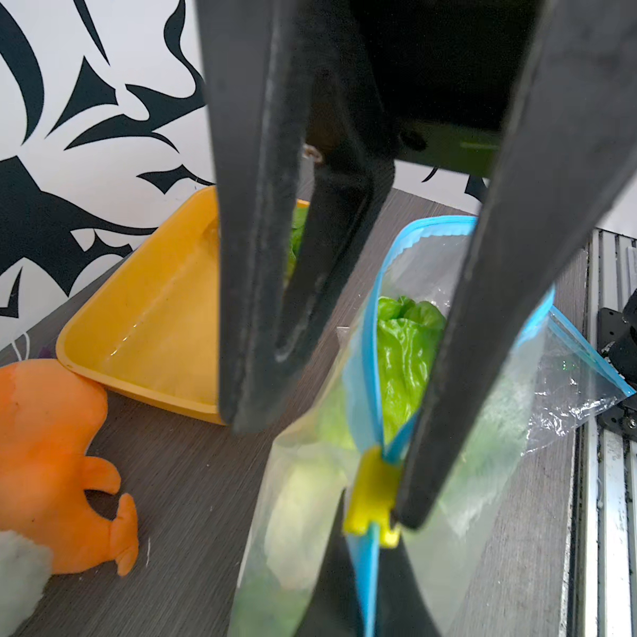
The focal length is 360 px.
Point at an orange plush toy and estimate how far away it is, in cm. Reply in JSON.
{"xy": [24, 421], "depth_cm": 31.4}
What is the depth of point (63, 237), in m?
0.497
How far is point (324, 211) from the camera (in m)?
0.097
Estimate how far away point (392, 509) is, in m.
0.078
